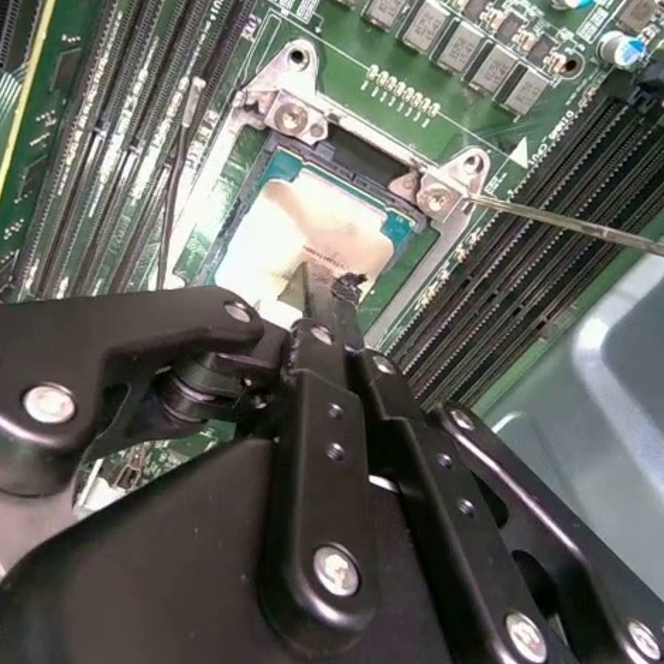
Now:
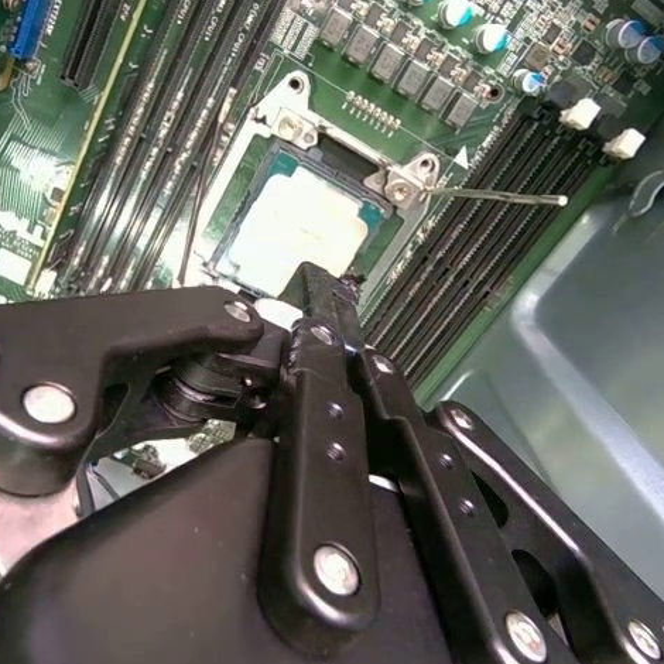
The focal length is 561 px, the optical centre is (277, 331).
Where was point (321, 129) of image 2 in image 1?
[332, 119]
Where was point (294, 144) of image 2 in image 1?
[297, 139]
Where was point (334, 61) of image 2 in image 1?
[350, 24]
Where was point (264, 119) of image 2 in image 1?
[257, 106]
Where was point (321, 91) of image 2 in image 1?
[333, 65]
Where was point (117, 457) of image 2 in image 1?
hidden
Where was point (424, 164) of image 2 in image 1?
[469, 162]
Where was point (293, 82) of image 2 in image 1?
[294, 55]
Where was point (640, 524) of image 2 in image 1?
out of view
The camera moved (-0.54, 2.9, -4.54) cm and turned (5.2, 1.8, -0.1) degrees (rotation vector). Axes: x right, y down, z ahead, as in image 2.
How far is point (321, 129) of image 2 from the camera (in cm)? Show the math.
Same point in image 1: (332, 119)
Lens distortion: small
Corrected for the turn = (332, 119) rotated by (-5.2, -1.8, 0.1) degrees = (313, 176)
Disparity in y = 176 - 129 = 47 px
Pixels from centre = 176 - 331 = -155 px
Depth = (focal length * move down - pixels from centre * move ahead) / disparity = (561 * 2.9 - (-155) * (-4.54)) / 47 = (1626.9 - 703.7) / 47 = 923.2 / 47 = 19.6 cm
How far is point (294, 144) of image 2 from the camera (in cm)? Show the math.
Same point in image 1: (297, 139)
Lens distortion: small
Corrected for the turn = (297, 139) rotated by (-5.2, -1.8, 0.1) degrees = (279, 194)
Disparity in y = 194 - 144 = 50 px
Pixels from centre = 194 - 331 = -137 px
Depth = (focal length * move down - pixels from centre * move ahead) / disparity = (561 * 2.9 - (-137) * (-4.54)) / 50 = (1626.9 - 621.98) / 50 = 1004.92 / 50 = 20.1 cm
